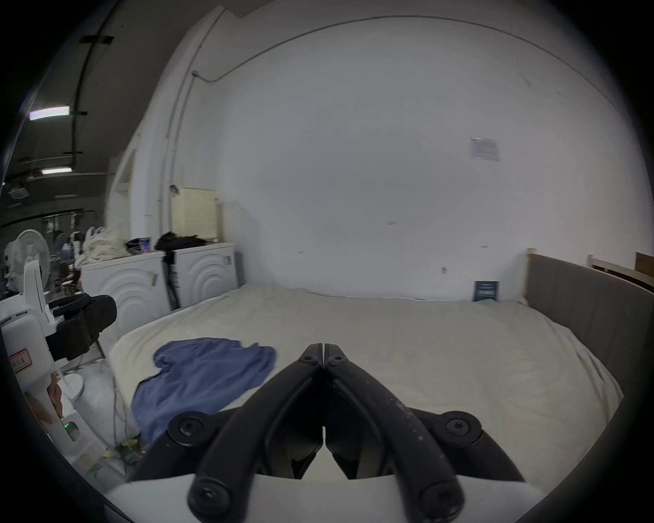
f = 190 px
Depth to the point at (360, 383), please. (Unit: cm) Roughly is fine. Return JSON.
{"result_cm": 7}
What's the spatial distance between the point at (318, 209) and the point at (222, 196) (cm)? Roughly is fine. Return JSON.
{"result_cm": 109}
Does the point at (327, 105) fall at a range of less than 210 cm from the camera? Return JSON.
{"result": true}
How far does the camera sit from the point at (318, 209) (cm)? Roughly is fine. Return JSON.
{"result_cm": 131}
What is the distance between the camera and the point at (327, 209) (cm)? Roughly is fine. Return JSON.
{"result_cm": 128}
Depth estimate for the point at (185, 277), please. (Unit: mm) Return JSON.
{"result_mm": 1072}
